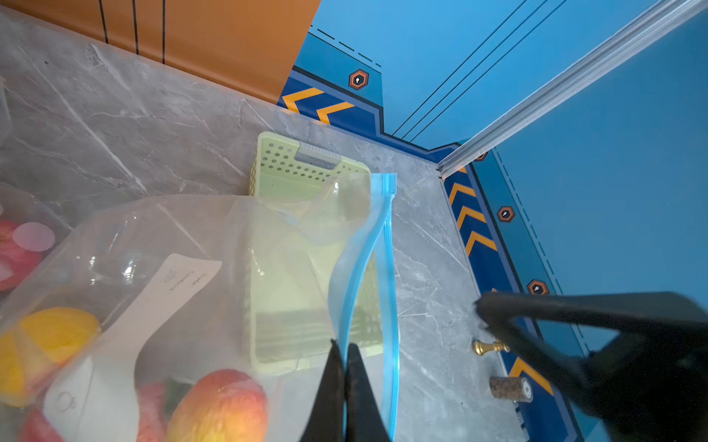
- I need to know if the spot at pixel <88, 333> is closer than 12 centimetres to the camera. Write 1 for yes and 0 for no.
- 0
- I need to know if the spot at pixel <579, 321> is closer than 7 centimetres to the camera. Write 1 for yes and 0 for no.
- 0
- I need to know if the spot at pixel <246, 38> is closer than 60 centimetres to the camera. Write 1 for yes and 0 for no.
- 1
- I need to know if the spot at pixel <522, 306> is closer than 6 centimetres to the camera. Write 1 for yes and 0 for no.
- 0
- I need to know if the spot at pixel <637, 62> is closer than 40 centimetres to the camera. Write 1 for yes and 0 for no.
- 0
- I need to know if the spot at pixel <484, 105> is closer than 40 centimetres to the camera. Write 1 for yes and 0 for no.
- 0
